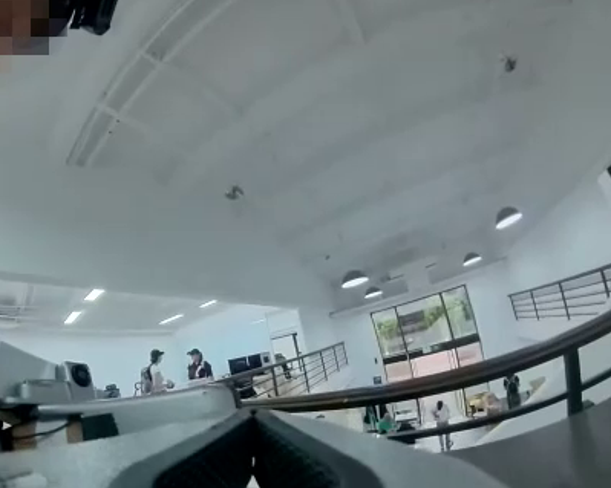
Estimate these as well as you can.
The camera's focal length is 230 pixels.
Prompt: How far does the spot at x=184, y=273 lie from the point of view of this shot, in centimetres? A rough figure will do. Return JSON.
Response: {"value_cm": 264}

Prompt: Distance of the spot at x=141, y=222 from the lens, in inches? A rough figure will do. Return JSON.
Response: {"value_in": 90}

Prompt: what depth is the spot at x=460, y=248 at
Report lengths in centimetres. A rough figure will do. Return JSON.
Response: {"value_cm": 614}

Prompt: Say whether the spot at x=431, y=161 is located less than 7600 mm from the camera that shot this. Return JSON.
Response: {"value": true}

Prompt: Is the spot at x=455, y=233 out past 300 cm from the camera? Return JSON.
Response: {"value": true}

